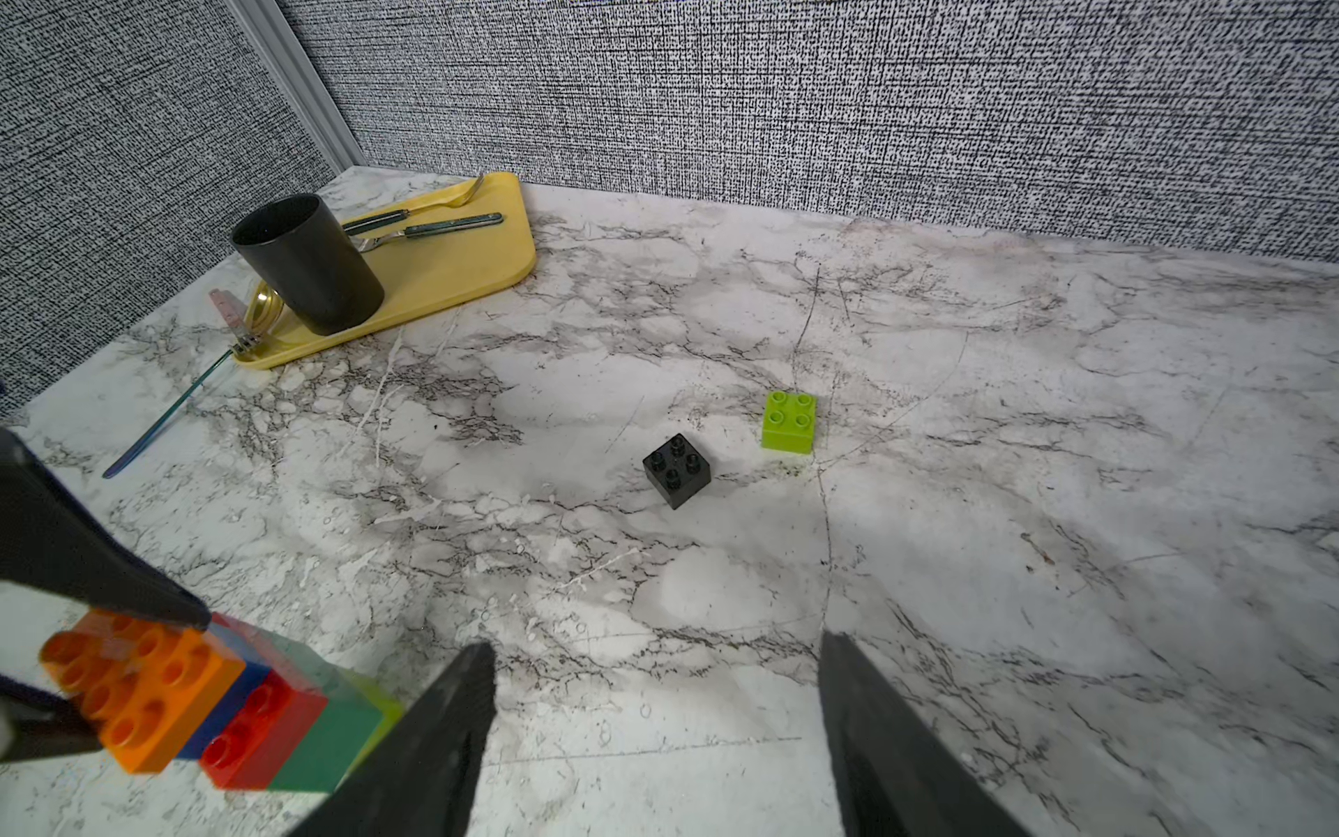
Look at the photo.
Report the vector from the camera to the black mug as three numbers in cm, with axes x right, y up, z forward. -31.1, 13.3, 40.2
